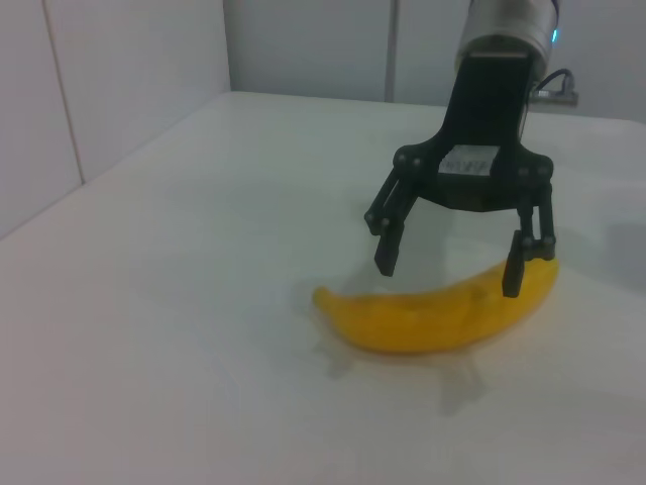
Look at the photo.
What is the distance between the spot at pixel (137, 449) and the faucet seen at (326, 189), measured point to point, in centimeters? I can't answer that: there isn't a faucet in the photo.
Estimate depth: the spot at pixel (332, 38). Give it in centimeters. About 82.2 cm.
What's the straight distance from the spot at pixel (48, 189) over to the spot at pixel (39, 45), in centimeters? About 12.5 cm.
